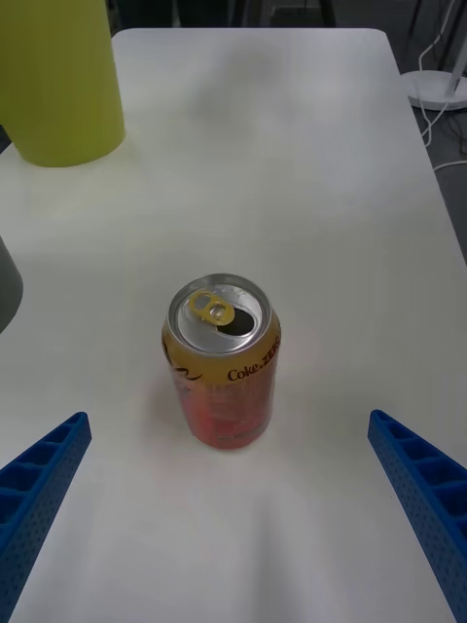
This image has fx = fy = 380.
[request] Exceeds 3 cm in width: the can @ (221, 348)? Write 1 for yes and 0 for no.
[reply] 1
